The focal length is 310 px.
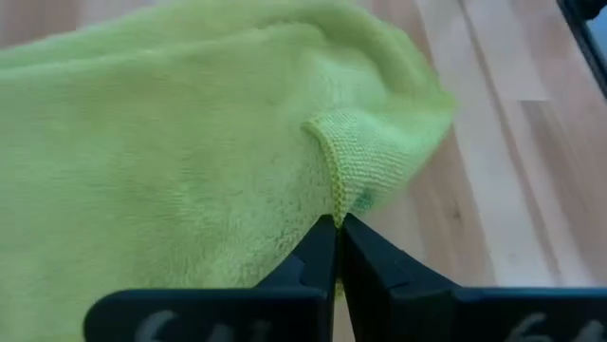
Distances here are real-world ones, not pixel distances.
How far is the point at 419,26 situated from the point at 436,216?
0.14 meters

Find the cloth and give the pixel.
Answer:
(172, 142)

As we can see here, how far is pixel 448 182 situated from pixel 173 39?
0.17m

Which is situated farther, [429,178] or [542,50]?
[542,50]

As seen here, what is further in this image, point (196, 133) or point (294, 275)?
point (196, 133)

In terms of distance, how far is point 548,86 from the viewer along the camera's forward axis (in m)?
0.22

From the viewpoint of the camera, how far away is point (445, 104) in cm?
18.9

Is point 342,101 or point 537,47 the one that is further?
point 537,47

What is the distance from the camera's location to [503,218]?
0.574ft

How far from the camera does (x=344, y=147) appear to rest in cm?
11.3

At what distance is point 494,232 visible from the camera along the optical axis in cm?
17.0

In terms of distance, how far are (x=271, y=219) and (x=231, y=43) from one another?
0.10 m

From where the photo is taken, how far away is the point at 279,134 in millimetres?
157

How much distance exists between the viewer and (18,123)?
0.14 m

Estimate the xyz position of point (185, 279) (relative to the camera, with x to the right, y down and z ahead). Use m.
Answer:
(-0.051, 0.044, 0.128)

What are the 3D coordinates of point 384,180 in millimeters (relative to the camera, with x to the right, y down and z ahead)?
(30, 2, 117)

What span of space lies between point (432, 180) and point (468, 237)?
36mm

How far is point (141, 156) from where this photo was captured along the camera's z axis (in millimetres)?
144
